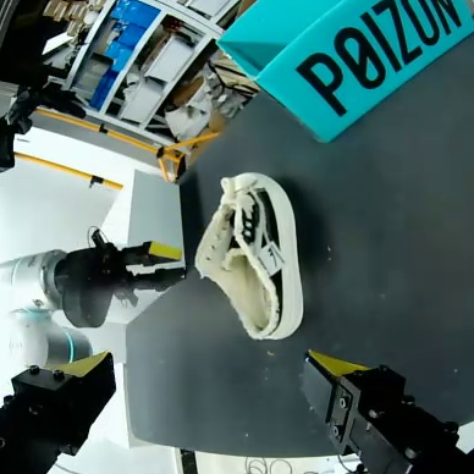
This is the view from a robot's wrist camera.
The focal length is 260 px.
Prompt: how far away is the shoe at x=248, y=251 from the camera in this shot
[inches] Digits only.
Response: 11.6

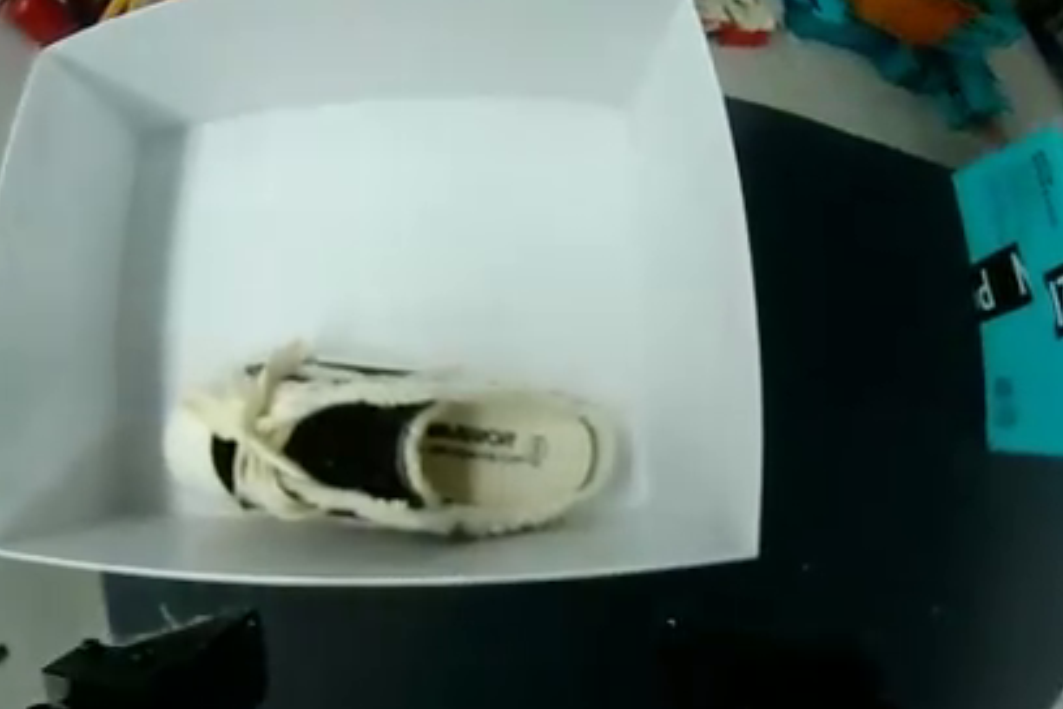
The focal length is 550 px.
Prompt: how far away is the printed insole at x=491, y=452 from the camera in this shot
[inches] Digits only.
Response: 12.5

